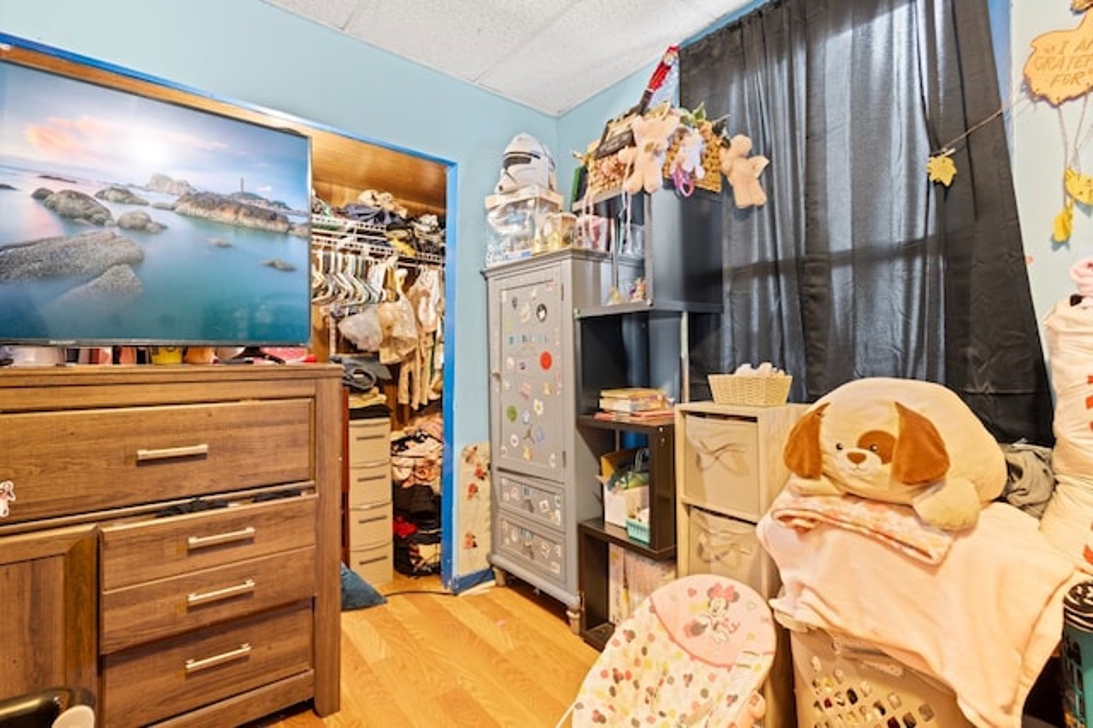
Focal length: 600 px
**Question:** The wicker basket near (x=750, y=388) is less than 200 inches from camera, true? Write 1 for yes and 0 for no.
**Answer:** 1

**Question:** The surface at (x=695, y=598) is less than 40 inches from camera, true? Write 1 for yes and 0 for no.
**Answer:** 0

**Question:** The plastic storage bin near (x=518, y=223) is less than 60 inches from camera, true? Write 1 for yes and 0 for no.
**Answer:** 0

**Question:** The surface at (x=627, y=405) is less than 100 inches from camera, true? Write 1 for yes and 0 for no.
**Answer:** 1

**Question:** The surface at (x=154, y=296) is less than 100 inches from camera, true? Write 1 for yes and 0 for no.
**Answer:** 1

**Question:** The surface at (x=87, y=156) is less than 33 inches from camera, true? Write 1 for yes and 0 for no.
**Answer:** 0

